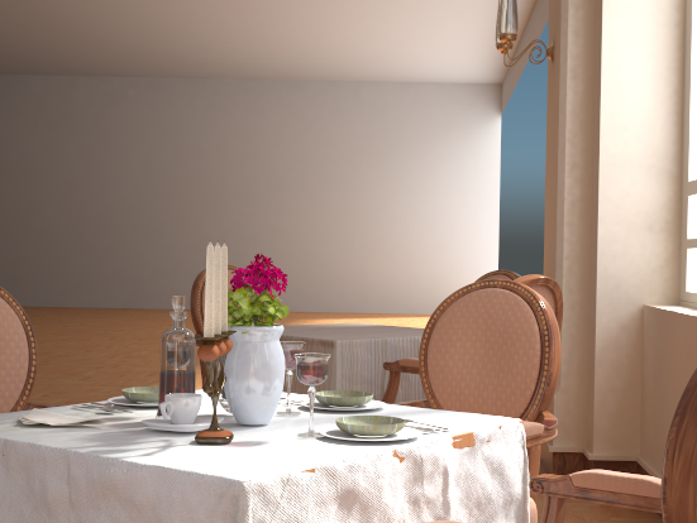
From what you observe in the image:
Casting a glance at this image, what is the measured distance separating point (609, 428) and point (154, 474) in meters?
3.39

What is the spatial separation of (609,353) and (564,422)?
404 mm

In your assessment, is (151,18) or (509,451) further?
(151,18)

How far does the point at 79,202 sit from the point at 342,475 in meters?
18.7

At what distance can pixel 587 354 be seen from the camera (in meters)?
4.87

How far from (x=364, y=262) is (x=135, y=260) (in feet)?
13.0

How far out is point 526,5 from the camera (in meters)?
13.2

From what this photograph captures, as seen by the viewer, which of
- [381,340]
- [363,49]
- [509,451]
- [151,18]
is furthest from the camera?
[363,49]

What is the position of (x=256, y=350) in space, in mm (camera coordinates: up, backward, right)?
(-155, -1958, -159)

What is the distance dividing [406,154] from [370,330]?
48.9 feet

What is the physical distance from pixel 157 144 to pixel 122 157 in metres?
0.65

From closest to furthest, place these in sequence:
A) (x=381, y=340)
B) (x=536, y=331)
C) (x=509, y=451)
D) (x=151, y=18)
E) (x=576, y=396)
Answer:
(x=509, y=451) → (x=536, y=331) → (x=381, y=340) → (x=576, y=396) → (x=151, y=18)

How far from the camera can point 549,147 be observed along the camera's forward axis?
5270 millimetres

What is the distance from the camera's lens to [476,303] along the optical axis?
279cm

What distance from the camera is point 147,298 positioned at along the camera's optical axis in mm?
19656

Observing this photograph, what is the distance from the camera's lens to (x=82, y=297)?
19748mm

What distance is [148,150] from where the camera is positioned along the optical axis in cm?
1964

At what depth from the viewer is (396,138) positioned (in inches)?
761

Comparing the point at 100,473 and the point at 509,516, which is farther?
the point at 509,516

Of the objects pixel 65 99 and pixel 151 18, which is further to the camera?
pixel 65 99

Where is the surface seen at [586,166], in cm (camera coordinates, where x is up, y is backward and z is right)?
(42, -487, 104)

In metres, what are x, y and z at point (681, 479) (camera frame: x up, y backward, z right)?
(-0.27, -1.35, 0.41)

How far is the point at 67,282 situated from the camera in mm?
19758
